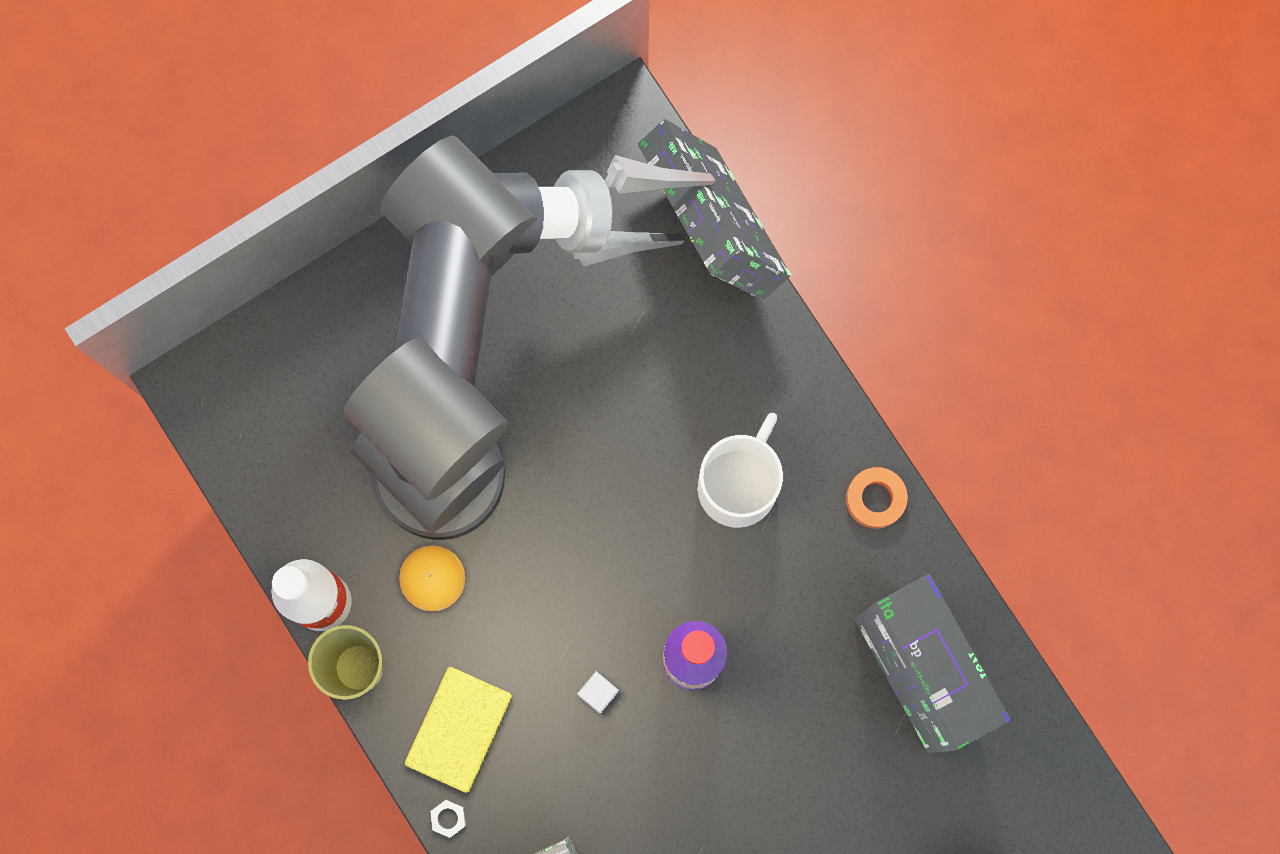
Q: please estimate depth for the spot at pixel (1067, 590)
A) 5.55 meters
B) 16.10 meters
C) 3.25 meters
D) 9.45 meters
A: C)
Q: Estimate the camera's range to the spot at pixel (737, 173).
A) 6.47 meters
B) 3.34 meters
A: B)
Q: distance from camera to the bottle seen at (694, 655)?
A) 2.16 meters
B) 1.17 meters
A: A)
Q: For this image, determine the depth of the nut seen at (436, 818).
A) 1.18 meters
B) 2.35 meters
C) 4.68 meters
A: B)
